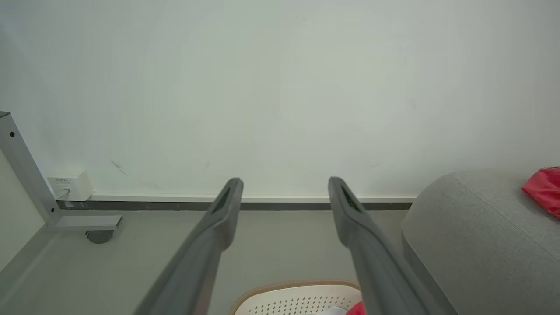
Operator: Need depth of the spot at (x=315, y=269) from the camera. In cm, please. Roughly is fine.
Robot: That's 63 cm.
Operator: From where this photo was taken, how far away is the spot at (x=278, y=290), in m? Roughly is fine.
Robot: It's about 0.42 m away.
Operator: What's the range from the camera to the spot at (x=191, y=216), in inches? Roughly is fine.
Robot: Approximately 29 in.
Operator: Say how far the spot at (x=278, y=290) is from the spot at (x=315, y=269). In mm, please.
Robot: approx 240 mm
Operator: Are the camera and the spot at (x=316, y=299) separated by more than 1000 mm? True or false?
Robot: False.
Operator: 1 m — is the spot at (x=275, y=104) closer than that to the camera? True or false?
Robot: True.
